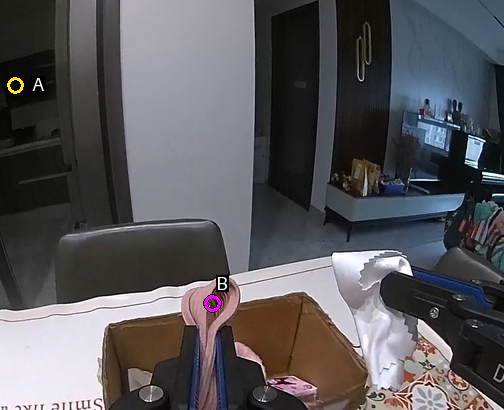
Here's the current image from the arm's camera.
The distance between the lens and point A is 240.5 cm.
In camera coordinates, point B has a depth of 12.1 cm.
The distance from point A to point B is 364.5 cm.
